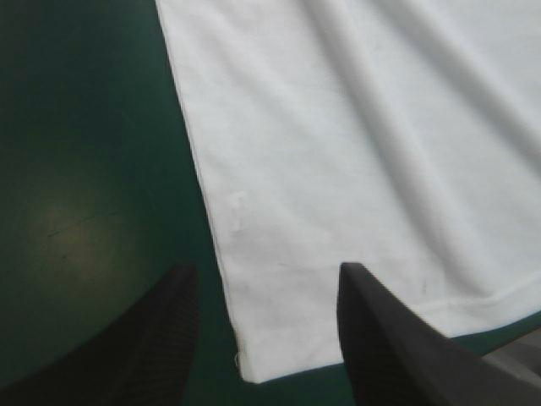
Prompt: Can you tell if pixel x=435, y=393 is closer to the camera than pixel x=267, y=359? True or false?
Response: true

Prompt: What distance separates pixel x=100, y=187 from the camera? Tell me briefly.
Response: Looks like 21.8 centimetres.

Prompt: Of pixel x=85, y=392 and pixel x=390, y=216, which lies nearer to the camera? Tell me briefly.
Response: Pixel x=85, y=392, it seems.

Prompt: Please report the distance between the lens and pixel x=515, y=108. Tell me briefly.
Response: It's 23.2 centimetres away.

